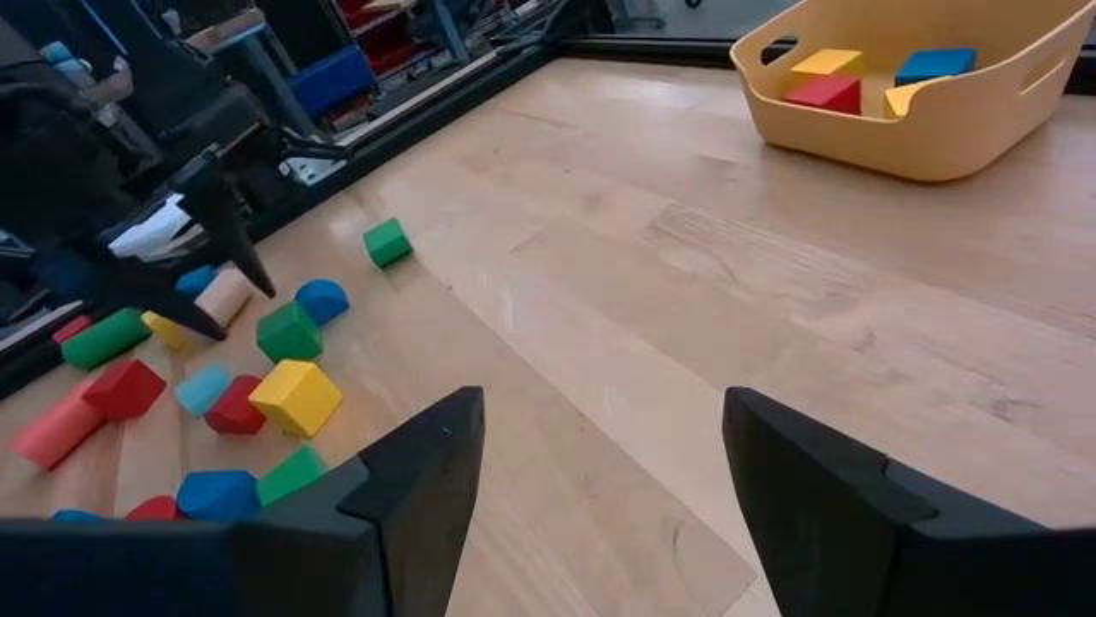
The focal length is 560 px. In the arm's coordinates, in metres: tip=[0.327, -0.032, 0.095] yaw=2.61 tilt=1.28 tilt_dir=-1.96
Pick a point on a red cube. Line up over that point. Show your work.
Red cube: at (831, 91)
Spot straight below the gripper: (730, 615)
Offset right in the image ≈ 0.126 m
Offset up in the image ≈ 0.249 m
Image right, in the arm's axes = (cos(yaw), sin(yaw)) = (cos(2.61), sin(2.61)) = (-0.862, 0.507)
Image up, in the arm's axes = (-sin(yaw), cos(yaw)) = (-0.507, -0.862)
Move = offset right × image right + offset up × image up = 0.126 × (-0.862, 0.507) + 0.249 × (-0.507, -0.862) = (-0.235, -0.151) m
Goal = tip + move = (0.327, -0.032) + (-0.235, -0.151) = (0.092, -0.183) m
Distance to move = √((-0.235)² + (-0.151)²) = 0.279 m
Already lined up (within 0.02 m)? 0.279 ≥ 0.02, so no
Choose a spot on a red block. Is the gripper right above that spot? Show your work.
Red block: at (124, 393)
Spot straight below the gripper: (730, 615)
Offset right in the image ≈ -0.368 m
Offset up in the image ≈ 0.191 m
Image right, in the arm's axes = (cos(yaw), sin(yaw)) = (cos(2.61), sin(2.61)) = (-0.862, 0.507)
Image up, in the arm's axes = (-sin(yaw), cos(yaw)) = (-0.507, -0.862)
Move = offset right × image right + offset up × image up = -0.368 × (-0.862, 0.507) + 0.191 × (-0.507, -0.862) = (0.220, -0.351) m
Goal = tip + move = (0.327, -0.032) + (0.220, -0.351) = (0.547, -0.383) m
Distance to move = √(0.220² + (-0.351)²) = 0.414 m
Lined up (within 0.02 m)? 0.414 ≥ 0.02, so no
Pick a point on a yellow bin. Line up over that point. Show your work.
Yellow bin: at (976, 110)
Spot straight below the gripper: (730, 615)
Offset right in the image ≈ 0.159 m
Offset up in the image ≈ 0.171 m
Image right, in the arm's axes = (cos(yaw), sin(yaw)) = (cos(2.61), sin(2.61)) = (-0.862, 0.507)
Image up, in the arm's axes = (-sin(yaw), cos(yaw)) = (-0.507, -0.862)
Move = offset right × image right + offset up × image up = 0.159 × (-0.862, 0.507) + 0.171 × (-0.507, -0.862) = (-0.224, -0.067) m
Goal = tip + move = (0.327, -0.032) + (-0.224, -0.067) = (0.103, -0.099) m
Distance to move = √((-0.224)² + (-0.067)²) = 0.234 m
Already lined up (within 0.02 m)? 0.234 ≥ 0.02, so no
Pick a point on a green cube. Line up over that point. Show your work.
Green cube: at (291, 340)
Spot straight below the gripper: (730, 615)
Offset right in the image ≈ -0.223 m
Offset up in the image ≈ 0.187 m
Image right, in the arm's axes = (cos(yaw), sin(yaw)) = (cos(2.61), sin(2.61)) = (-0.862, 0.507)
Image up, in the arm's axes = (-sin(yaw), cos(yaw)) = (-0.507, -0.862)
Move = offset right × image right + offset up × image up = -0.223 × (-0.862, 0.507) + 0.187 × (-0.507, -0.862) = (0.097, -0.274) m
Goal = tip + move = (0.327, -0.032) + (0.097, -0.274) = (0.424, -0.306) m
Distance to move = √(0.097² + (-0.274)²) = 0.291 m
Already lined up (within 0.02 m)? 0.291 ≥ 0.02, so no
